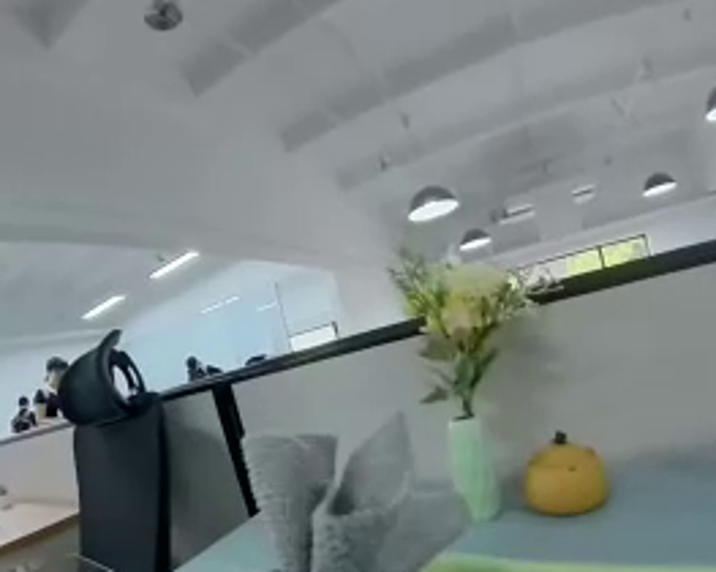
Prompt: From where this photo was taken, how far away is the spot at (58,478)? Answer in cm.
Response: 101.1

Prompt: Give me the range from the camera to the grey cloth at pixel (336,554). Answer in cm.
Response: 7.8

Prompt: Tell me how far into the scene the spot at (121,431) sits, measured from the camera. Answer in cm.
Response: 68.4

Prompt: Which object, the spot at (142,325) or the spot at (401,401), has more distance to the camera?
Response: spot at (142,325)

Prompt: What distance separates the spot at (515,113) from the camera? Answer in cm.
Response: 464.9

